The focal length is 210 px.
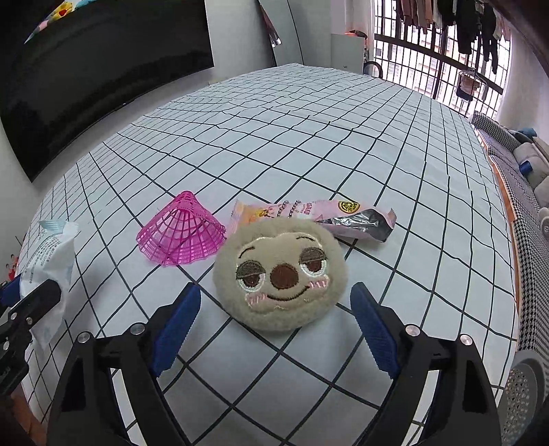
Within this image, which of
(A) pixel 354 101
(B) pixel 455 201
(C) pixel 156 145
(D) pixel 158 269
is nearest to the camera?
(D) pixel 158 269

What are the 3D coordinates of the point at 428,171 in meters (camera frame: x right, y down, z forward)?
(0.200, -0.081, 0.213)

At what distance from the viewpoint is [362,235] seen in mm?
136

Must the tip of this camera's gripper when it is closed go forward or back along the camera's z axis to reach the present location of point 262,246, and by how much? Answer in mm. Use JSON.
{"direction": "back", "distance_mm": 21}

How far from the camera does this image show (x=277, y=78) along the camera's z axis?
1.721 feet

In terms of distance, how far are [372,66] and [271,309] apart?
3.48m

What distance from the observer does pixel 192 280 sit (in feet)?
0.48

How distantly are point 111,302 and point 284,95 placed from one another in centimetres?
47.4

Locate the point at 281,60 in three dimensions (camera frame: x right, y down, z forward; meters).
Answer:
(0.053, -1.621, 1.481)

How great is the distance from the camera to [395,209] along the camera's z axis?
17.7 centimetres

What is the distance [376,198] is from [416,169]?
0.322ft

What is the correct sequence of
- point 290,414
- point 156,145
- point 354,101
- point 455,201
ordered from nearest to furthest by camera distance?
point 290,414 → point 455,201 → point 156,145 → point 354,101

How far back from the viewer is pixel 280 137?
0.872 ft

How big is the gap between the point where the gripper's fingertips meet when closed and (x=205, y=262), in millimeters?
62

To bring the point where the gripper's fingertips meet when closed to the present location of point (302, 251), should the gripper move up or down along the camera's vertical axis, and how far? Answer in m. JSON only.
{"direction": "up", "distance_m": 0.027}

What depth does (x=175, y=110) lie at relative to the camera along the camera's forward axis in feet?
1.36

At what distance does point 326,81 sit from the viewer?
0.49 meters

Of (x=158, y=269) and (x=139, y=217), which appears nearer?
(x=158, y=269)

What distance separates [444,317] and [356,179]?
6.23 inches

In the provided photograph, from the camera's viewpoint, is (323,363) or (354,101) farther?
(354,101)

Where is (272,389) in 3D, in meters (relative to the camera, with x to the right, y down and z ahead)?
(-0.002, 0.091, 0.099)

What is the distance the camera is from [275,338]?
0.12 m

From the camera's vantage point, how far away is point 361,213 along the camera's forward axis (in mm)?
135

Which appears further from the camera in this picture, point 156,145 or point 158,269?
point 156,145

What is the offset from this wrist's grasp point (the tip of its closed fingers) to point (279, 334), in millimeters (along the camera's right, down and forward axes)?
(2, 26, -9)

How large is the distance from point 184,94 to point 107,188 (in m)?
1.37

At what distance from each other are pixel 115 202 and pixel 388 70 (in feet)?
13.31
